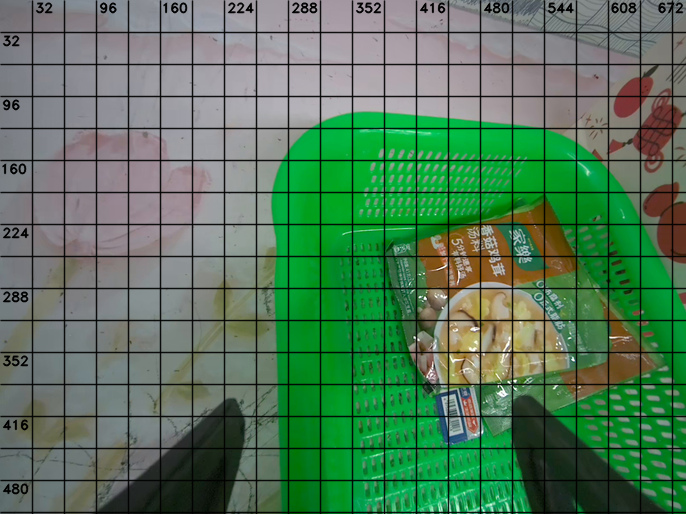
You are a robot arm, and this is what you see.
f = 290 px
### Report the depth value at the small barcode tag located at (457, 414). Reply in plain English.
The small barcode tag located at (457, 414) is at a depth of 0.225 m.

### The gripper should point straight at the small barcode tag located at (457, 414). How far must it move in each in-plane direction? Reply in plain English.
Depth aside, aligning with the small barcode tag located at (457, 414) needs a move of 0.062 m to the right and 0.121 m down.

